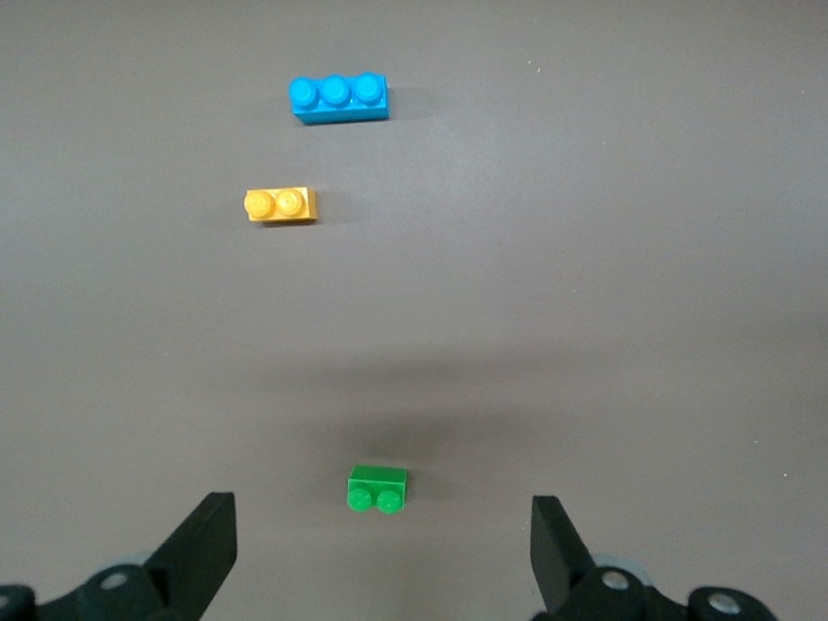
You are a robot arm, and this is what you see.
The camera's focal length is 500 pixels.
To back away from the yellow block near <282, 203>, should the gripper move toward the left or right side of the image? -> right
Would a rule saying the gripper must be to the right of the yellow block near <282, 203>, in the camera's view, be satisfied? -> yes
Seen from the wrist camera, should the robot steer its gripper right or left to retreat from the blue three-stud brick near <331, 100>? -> right
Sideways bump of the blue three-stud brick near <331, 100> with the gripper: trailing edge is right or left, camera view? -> right
